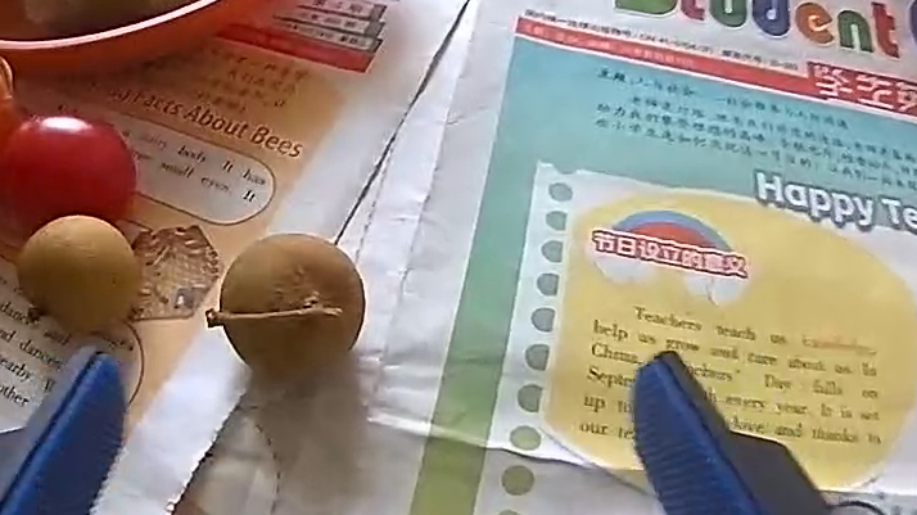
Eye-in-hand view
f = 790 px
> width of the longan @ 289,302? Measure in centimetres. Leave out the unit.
2.6
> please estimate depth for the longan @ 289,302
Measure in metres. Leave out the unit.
0.132
